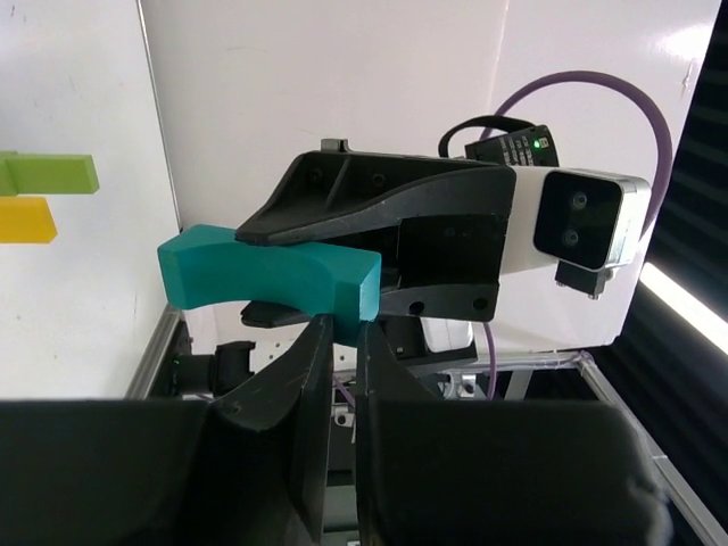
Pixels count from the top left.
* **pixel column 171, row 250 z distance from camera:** 15.1cm.
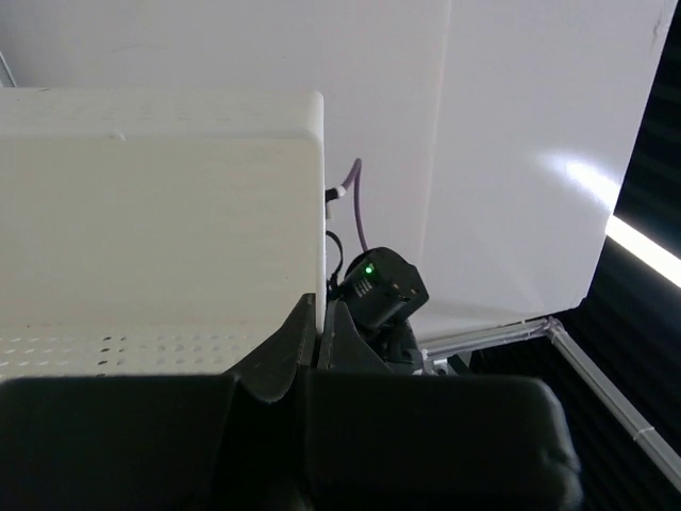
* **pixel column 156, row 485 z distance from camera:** 2.9cm.
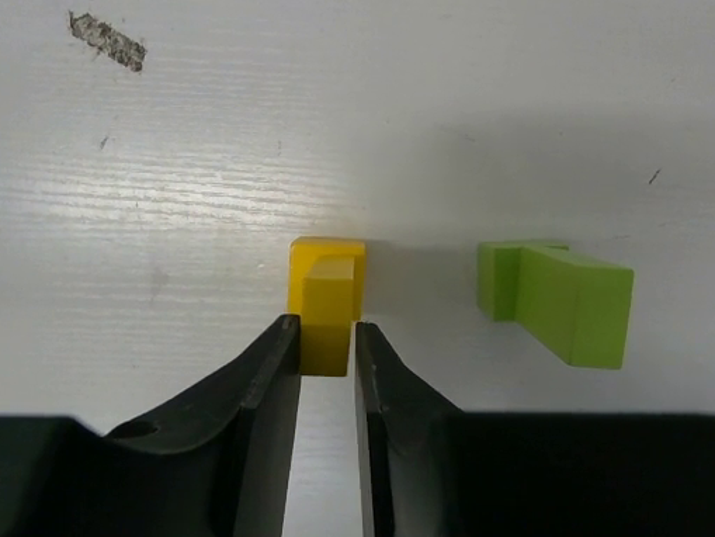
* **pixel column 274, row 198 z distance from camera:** 20.4cm.
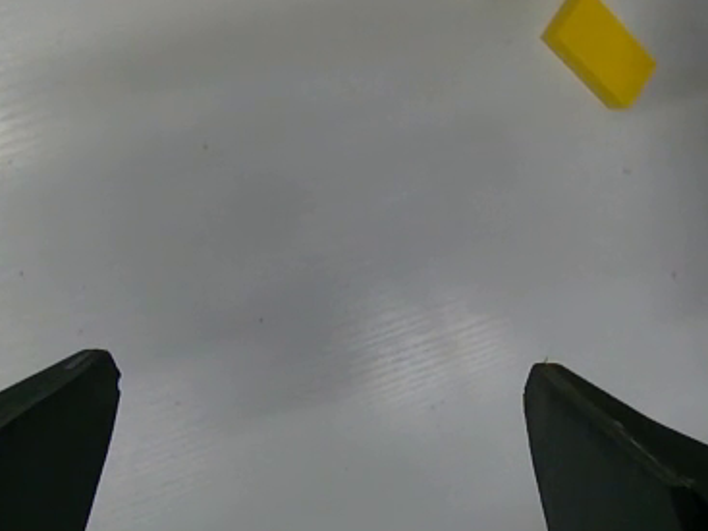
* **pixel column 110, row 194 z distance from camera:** 27.5cm.
